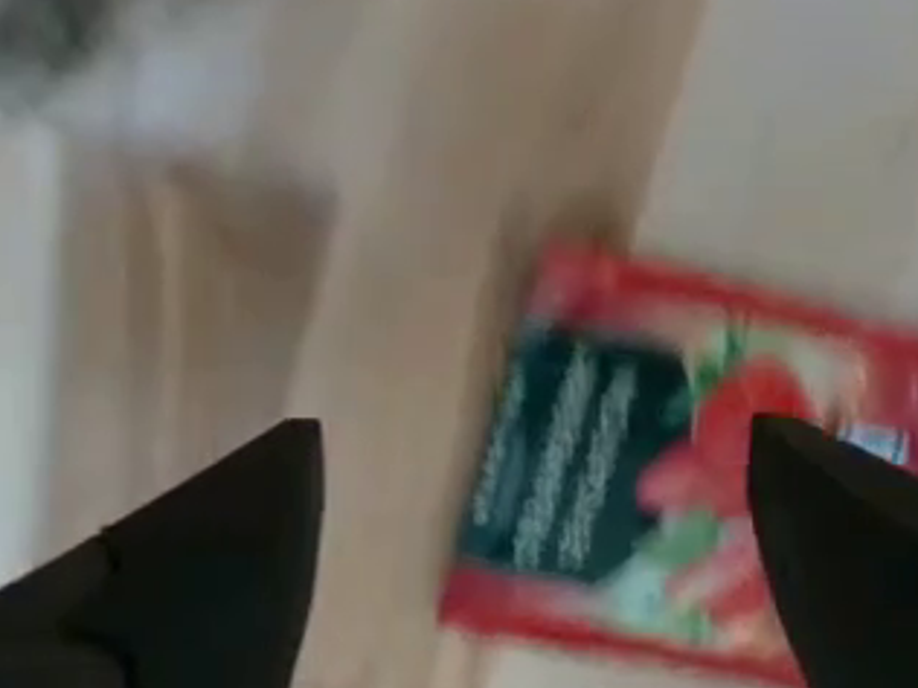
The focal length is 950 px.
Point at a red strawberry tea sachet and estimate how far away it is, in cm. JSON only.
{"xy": [608, 555], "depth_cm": 15.2}
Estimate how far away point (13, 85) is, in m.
0.128
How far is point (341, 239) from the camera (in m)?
0.139
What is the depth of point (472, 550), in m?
0.150
